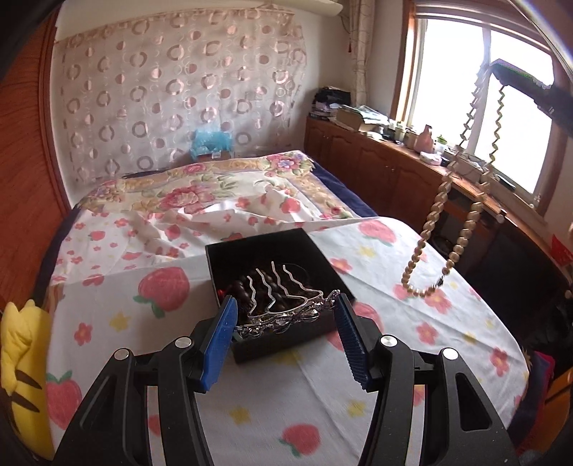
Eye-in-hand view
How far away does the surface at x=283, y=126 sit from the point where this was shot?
6.3 ft
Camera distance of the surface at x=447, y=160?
3.9 ft
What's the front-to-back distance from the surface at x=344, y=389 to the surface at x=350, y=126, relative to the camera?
4.5 ft
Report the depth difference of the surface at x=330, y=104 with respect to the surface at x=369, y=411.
5.2 ft
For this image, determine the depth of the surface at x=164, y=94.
4.2 ft
